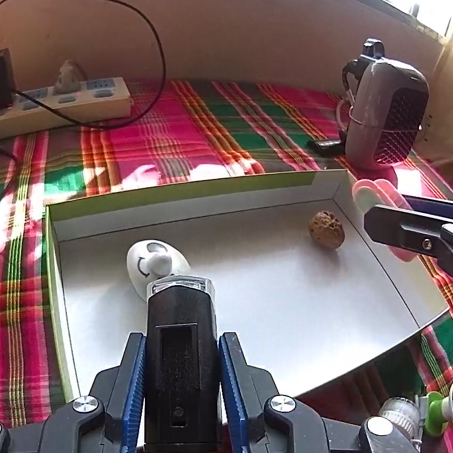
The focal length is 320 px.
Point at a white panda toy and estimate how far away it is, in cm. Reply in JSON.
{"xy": [153, 263], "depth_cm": 18.0}
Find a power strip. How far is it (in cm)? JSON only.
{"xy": [25, 109], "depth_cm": 29.5}
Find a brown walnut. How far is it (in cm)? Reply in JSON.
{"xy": [326, 229], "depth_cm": 21.5}
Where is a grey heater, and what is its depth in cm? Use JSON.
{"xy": [386, 114], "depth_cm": 25.3}
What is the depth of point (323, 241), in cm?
22.0
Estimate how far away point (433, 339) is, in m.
0.19
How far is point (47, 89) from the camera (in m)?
0.33
